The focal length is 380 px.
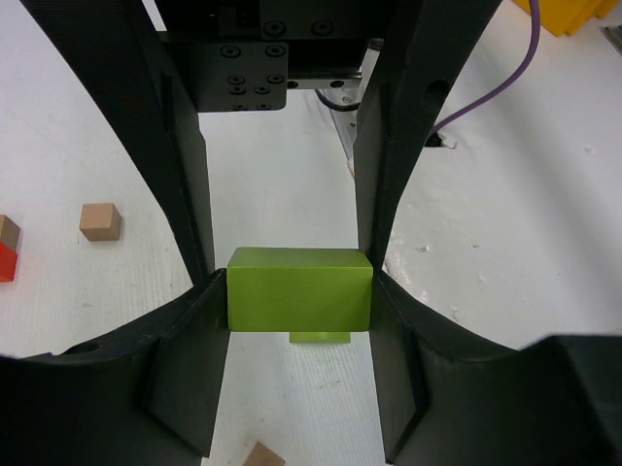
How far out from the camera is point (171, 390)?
0.285 ft

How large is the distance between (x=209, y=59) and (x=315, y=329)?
108 mm

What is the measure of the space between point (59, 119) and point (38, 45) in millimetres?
121

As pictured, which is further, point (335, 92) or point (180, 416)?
point (335, 92)

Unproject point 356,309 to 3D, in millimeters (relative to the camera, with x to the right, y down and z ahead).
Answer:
(15, 29, 150)

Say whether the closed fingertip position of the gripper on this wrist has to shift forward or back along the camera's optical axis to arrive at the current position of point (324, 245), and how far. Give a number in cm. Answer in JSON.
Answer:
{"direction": "forward", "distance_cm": 23.0}

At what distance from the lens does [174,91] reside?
4.50 inches

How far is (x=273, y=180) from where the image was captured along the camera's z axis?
0.404 metres

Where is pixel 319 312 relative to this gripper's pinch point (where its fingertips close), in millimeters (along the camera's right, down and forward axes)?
(9, 6, 2)

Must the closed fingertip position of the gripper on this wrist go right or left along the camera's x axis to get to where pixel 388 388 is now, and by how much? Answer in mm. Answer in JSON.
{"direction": "right", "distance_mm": 28}

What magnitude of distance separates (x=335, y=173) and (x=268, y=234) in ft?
0.348

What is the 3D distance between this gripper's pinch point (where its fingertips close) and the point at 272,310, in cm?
1.0

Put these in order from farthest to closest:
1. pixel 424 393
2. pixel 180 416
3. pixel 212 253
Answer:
pixel 212 253
pixel 180 416
pixel 424 393

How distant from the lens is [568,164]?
0.483m

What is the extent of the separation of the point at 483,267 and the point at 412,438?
0.350 metres

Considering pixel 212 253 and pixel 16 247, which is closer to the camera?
pixel 212 253

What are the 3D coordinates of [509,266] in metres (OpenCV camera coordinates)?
(0.204, 0.032, 0.400)

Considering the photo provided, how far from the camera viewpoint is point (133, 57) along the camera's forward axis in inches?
3.74

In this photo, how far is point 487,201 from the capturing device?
43.5 centimetres

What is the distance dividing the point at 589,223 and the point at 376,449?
14.15 inches

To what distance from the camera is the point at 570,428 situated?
0.034m

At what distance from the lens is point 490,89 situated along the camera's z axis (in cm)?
52.7

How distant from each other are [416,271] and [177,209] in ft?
0.968

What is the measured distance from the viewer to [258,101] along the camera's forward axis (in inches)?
6.38

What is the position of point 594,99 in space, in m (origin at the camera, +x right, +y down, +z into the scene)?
(0.409, -0.202, 0.552)

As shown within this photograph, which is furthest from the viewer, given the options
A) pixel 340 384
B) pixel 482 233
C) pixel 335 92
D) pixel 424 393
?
pixel 335 92

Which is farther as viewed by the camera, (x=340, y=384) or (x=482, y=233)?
(x=482, y=233)
